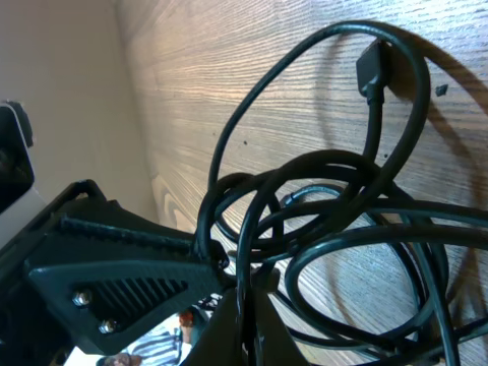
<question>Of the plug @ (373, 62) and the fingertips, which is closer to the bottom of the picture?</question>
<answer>The fingertips.</answer>
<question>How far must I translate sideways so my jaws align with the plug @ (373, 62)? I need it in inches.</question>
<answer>2.2 inches to the right.</answer>
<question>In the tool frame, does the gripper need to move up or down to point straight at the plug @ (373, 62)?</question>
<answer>Up.</answer>
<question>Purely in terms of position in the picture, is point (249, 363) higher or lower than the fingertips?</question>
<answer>Lower.</answer>
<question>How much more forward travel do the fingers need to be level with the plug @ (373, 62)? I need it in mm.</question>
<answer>Approximately 82 millimeters.</answer>
